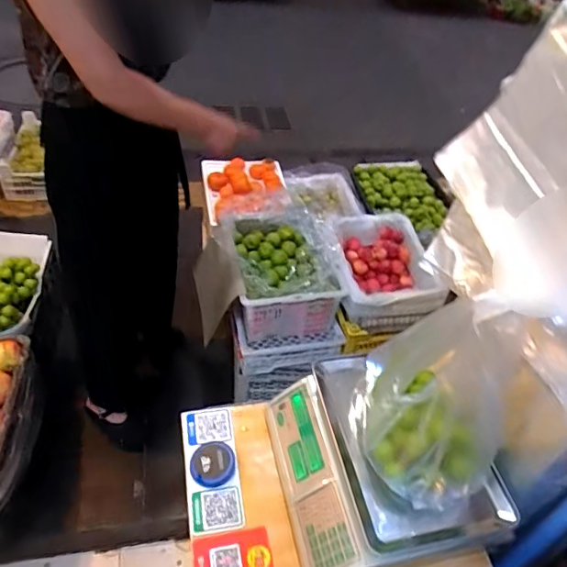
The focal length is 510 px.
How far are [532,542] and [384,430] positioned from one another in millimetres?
369

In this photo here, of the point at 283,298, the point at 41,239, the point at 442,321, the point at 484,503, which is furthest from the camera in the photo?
the point at 41,239

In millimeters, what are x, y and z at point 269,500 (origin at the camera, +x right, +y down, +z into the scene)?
(-24, 372, 880)

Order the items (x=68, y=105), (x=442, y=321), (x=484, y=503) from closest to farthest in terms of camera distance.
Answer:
(x=442, y=321)
(x=484, y=503)
(x=68, y=105)

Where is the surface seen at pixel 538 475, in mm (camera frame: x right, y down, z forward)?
(421, 318, 848)

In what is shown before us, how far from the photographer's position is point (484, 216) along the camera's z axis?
63.5 centimetres

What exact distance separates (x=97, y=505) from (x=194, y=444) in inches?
26.99

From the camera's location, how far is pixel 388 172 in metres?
2.063

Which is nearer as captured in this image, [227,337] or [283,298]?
[283,298]

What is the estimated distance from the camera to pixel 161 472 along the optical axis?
1.520 m

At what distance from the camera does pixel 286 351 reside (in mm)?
1434

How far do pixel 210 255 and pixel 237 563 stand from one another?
2.558 ft

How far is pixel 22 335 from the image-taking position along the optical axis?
1.457 m

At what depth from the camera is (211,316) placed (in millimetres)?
1435

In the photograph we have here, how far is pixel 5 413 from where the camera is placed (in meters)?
1.326

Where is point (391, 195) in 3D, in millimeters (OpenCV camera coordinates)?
(424, -344, 2015)

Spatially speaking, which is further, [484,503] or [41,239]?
[41,239]

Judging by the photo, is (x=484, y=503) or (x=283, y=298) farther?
(x=283, y=298)

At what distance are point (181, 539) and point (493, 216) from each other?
4.245 ft

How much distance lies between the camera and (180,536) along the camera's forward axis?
1.476 meters

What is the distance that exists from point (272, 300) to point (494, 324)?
0.815 meters

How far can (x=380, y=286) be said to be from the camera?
1544mm

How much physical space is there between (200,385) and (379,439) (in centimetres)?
132.8
